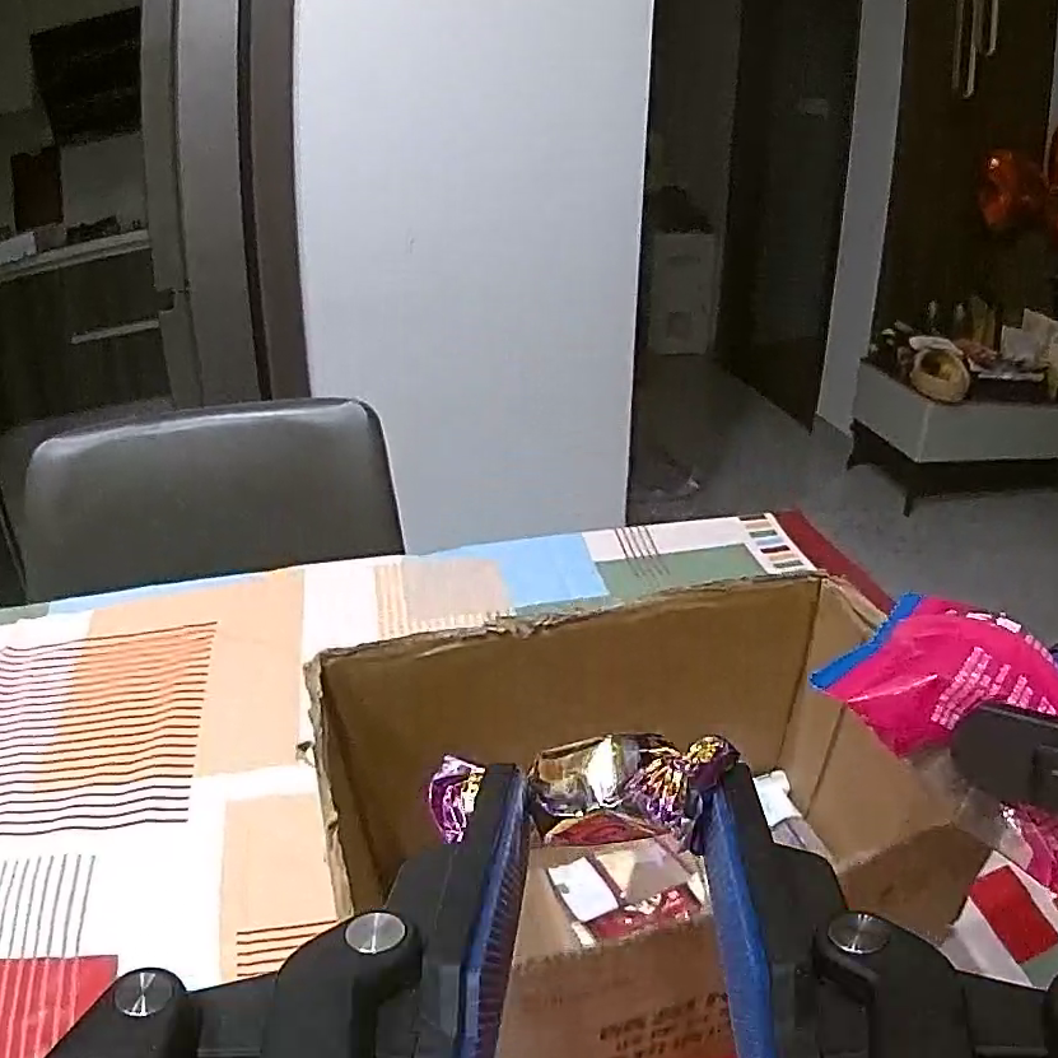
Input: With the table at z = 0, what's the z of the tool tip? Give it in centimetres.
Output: 23.2 cm
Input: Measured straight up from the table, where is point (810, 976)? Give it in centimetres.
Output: 25.9 cm
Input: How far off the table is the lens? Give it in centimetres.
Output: 33.3 cm
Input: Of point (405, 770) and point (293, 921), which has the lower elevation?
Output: point (293, 921)
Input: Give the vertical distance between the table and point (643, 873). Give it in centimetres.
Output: 2.0 cm
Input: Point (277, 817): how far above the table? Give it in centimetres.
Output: 0.0 cm
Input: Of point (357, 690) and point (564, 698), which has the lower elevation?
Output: point (564, 698)
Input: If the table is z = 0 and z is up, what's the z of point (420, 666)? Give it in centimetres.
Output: 14.1 cm
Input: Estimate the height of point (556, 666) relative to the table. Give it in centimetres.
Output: 12.8 cm
